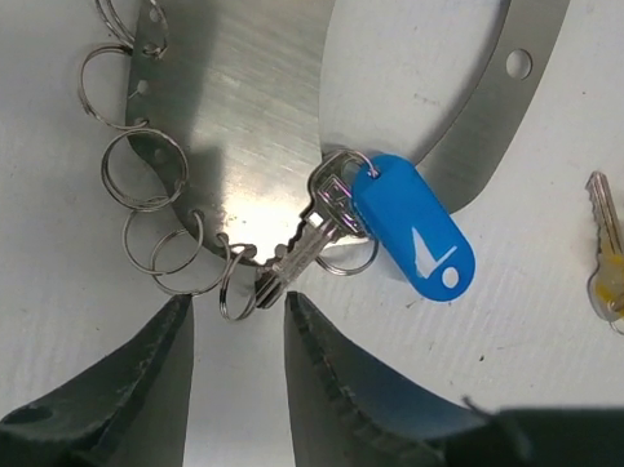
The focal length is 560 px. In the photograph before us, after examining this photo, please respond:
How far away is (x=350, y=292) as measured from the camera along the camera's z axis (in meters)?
0.18

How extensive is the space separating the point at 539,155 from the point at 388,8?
0.07m

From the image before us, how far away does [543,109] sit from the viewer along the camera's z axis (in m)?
0.19

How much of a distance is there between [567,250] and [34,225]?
17.4 cm

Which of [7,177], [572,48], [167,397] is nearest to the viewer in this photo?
[167,397]

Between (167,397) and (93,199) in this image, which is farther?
(93,199)

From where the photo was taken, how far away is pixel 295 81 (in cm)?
16.2

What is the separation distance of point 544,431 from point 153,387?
63 millimetres

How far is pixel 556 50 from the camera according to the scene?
0.621ft

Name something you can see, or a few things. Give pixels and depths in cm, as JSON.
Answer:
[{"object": "blue tag", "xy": [411, 227], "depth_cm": 16.7}]

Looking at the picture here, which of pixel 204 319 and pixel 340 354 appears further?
pixel 204 319

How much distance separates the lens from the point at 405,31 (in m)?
0.17

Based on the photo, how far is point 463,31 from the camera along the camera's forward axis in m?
0.18

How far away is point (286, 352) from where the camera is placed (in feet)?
0.46

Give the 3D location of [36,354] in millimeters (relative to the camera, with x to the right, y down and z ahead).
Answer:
(-79, 35, 151)

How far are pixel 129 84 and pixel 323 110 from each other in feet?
0.19

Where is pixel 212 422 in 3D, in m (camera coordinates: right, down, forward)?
(-0.031, 0.059, 0.171)

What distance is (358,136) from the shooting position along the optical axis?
17.3cm
